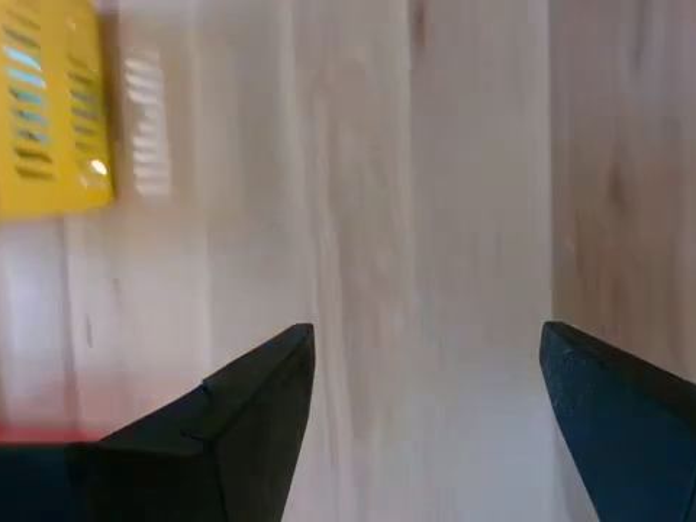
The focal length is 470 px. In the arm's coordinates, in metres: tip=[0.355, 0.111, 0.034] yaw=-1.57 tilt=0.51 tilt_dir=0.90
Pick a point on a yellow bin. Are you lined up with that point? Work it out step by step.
Yellow bin: at (9, 48)
Spot straight below the gripper: (481, 319)
Gap right in the picture ≈ -0.158 m
Gap up in the picture ≈ 0.094 m
Picture right, in the arm's axes = (cos(yaw), sin(yaw)) = (cos(-1.57), sin(-1.57)) = (0.001, -1.000)
Picture up, in the arm's axes = (-sin(yaw), cos(yaw)) = (1.000, 0.001)
Move = gap right × picture right + gap up × picture up = -0.158 × (0.001, -1.000) + 0.094 × (1.000, 0.001) = (0.094, 0.158) m
Target = tip + move = (0.355, 0.111) + (0.094, 0.158) = (0.449, 0.269) m
Length of the move = √(0.094² + 0.158²) = 0.184 m
Lined up (within 0.02 m)? 0.184 ≥ 0.02, so no
